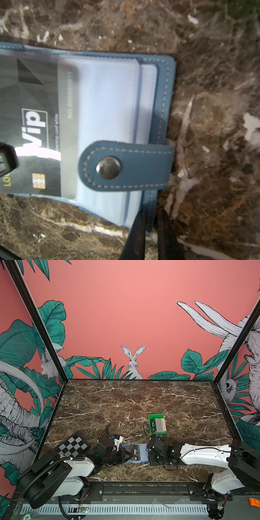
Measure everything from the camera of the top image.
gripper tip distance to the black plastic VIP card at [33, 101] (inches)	4.0
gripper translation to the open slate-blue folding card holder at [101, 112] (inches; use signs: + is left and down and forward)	(1.1, -2.4, 0.8)
